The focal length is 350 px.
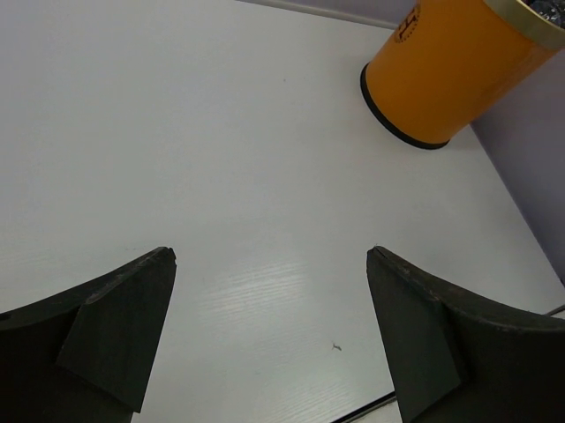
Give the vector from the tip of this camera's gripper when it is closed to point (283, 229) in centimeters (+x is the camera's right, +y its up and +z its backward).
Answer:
(0.4, -0.1, -30.9)

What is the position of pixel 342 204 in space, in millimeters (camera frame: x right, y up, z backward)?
(87, 17, -518)

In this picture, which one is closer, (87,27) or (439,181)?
(87,27)

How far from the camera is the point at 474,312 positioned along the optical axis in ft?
0.250

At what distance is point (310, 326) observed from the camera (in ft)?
1.365

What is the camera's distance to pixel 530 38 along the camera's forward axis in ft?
1.502

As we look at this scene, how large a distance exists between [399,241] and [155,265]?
46.2cm

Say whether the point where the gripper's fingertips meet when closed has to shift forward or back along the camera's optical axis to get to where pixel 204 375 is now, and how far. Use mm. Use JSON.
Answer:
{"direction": "forward", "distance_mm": 200}

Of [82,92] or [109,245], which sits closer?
[109,245]

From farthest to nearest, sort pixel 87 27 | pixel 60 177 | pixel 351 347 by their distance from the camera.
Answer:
1. pixel 87 27
2. pixel 351 347
3. pixel 60 177

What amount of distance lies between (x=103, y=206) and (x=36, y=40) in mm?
248

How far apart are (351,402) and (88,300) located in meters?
0.387

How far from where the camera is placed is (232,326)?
1.247 ft

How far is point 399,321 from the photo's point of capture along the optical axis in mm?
111

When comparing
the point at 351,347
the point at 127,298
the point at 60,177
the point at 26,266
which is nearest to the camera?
the point at 127,298

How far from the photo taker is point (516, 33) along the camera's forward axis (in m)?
0.457

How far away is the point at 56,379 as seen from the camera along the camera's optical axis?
7.3 cm

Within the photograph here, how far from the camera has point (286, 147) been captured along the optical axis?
0.522 meters

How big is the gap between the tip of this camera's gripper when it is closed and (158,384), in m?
0.259

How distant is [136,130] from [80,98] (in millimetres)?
76

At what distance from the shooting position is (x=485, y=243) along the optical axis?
0.614m

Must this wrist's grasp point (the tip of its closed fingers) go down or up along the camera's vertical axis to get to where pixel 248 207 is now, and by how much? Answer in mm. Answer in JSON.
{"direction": "up", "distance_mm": 28}

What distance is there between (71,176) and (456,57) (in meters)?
0.545

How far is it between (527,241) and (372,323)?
426 mm

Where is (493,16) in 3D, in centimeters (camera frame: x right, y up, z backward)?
(27.8, 26.7, -45.5)

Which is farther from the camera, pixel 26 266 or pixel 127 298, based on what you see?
pixel 26 266

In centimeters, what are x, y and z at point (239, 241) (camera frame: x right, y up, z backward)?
(-5.6, -3.1, -42.6)
